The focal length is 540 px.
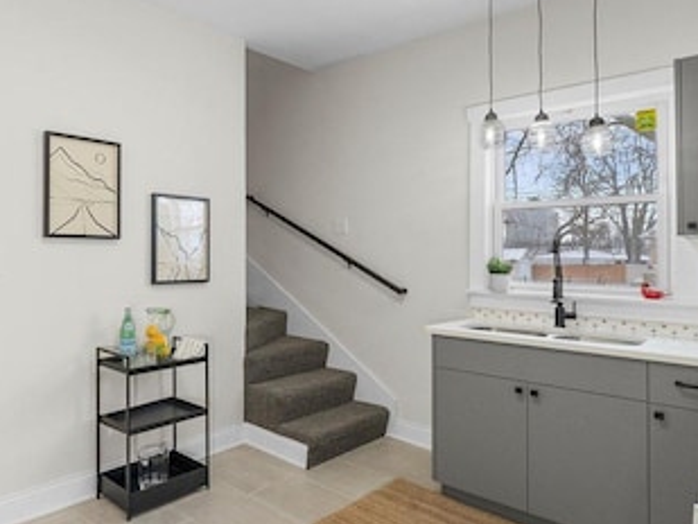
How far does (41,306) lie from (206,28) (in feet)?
6.68

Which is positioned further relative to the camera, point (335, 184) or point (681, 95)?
point (335, 184)

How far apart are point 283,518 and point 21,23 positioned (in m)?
2.76

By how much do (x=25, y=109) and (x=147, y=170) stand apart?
0.76 metres

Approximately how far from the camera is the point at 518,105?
3.60m

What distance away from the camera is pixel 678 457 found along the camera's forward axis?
2.58 m

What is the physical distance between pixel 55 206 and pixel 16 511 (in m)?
1.50

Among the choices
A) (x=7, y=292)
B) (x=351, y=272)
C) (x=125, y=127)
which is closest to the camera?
(x=7, y=292)

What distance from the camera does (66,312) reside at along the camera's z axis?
8.33ft

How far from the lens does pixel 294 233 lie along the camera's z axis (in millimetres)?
4560

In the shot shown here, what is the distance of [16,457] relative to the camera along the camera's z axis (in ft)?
7.57

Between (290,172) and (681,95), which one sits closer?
(681,95)

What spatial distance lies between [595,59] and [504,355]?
1708mm

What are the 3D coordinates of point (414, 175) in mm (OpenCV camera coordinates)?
(368, -594, 3939)

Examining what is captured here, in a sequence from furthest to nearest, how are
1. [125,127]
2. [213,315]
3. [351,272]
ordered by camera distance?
[351,272]
[213,315]
[125,127]

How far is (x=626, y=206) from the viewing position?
3.44 metres

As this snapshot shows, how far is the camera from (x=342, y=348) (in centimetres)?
425

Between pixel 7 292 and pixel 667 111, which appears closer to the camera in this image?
pixel 7 292

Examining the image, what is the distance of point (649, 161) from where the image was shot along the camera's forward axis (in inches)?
133

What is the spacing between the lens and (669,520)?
2.58 meters

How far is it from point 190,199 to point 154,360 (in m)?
1.03

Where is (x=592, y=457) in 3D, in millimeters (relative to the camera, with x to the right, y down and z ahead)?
(1002, 866, 2751)

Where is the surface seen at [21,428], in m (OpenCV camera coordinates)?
(-1.60, 0.82, 2.33)
